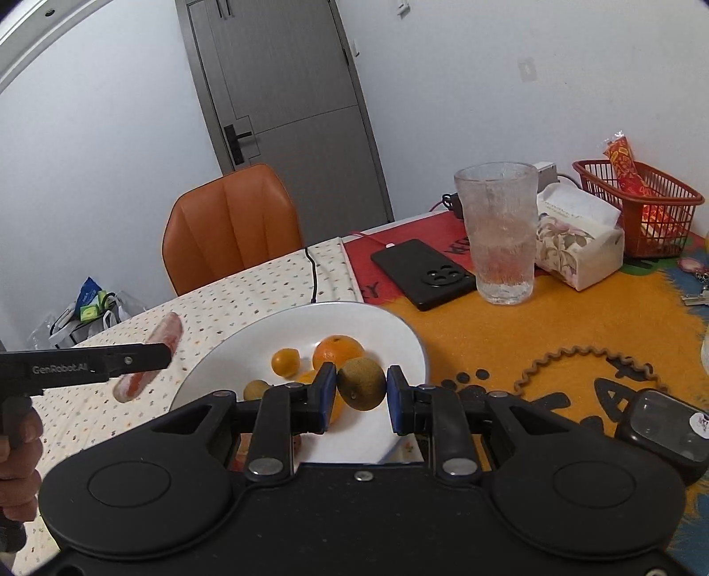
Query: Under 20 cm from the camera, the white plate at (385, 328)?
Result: nope
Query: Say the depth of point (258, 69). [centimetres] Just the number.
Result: 146.2
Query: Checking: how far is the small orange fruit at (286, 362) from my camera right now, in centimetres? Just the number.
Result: 27.3
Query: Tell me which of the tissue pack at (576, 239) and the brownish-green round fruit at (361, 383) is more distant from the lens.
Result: tissue pack
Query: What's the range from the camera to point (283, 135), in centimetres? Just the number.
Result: 167.3
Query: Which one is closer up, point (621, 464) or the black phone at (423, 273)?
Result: point (621, 464)
